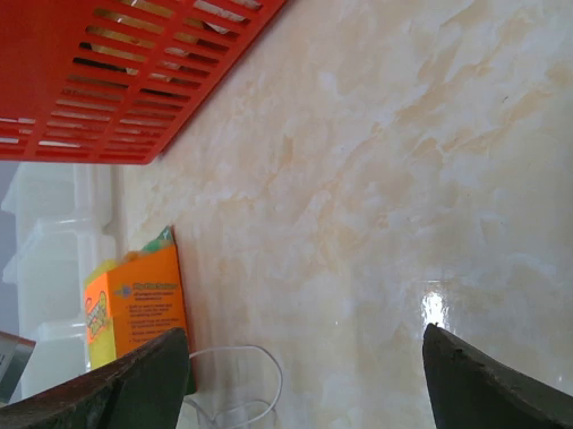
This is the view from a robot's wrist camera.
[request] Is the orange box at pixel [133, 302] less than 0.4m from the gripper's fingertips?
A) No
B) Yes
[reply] B) Yes
